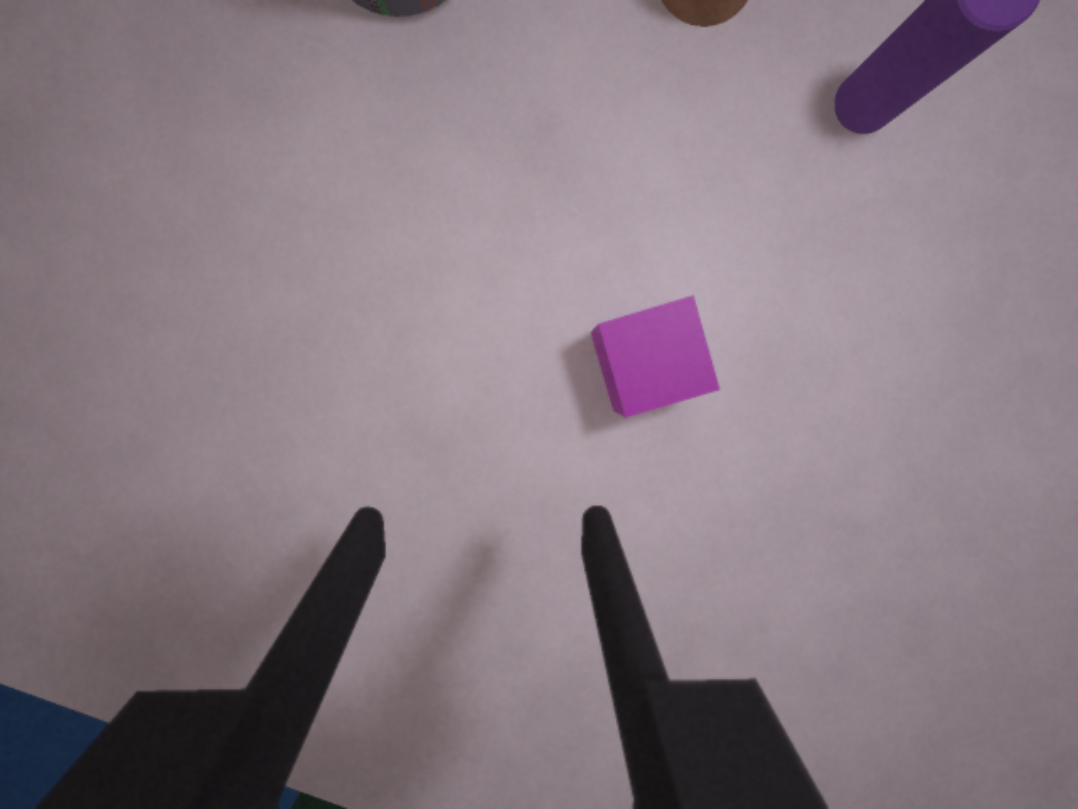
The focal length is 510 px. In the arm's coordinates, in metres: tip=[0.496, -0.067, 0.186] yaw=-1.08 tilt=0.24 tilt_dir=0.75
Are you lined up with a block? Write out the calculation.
Block: pixel (654, 358)
Going straight down, the gripper lands at: (509, 471)
Error right in the image ≈ 0.063 m
Error up in the image ≈ 0.056 m
Image right, in the arm's axes = (cos(yaw), sin(yaw)) = (cos(-1.08), sin(-1.08)) = (0.471, -0.882)
Image up, in the arm's axes = (-sin(yaw), cos(yaw)) = (0.882, 0.471)
Move = error right × image right + error up × image up = 0.063 × (0.471, -0.882) + 0.056 × (0.882, 0.471) = (0.079, -0.029) m
Goal = tip + move = (0.496, -0.067) + (0.079, -0.029) = (0.575, -0.096) m
Length of the move = √(0.079² + (-0.029)²) = 0.084 m
Lined up (within 0.02 m)? 0.084 ≥ 0.02, so no
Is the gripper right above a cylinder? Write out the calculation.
Cylinder: pixel (923, 58)
Going straight down, the gripper lands at: (509, 471)
Error right in the image ≈ 0.158 m
Error up in the image ≈ 0.169 m
Image right, in the arm's axes = (cos(yaw), sin(yaw)) = (cos(-1.08), sin(-1.08)) = (0.471, -0.882)
Image up, in the arm's axes = (-sin(yaw), cos(yaw)) = (0.882, 0.471)
Move = error right × image right + error up × image up = 0.158 × (0.471, -0.882) + 0.169 × (0.882, 0.471) = (0.223, -0.060) m
Goal = tip + move = (0.496, -0.067) + (0.223, -0.060) = (0.719, -0.127) m
Length of the move = √(0.223² + (-0.060)²) = 0.231 m
Lined up (within 0.02 m)? 0.231 ≥ 0.02, so no
